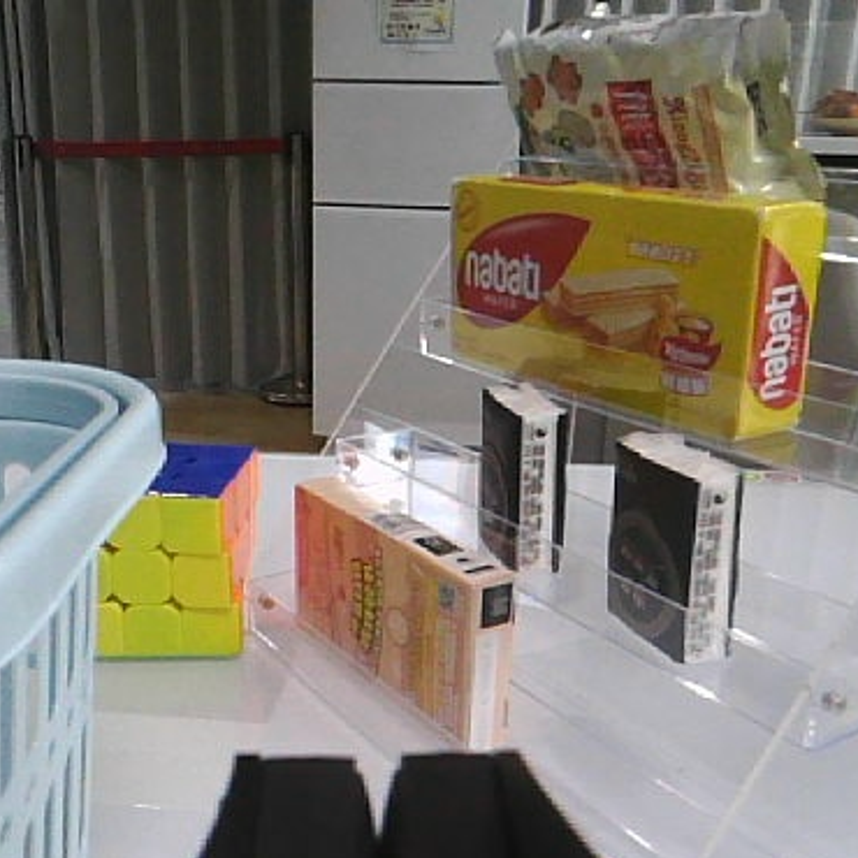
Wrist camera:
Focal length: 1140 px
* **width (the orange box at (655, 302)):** 3.5 inches
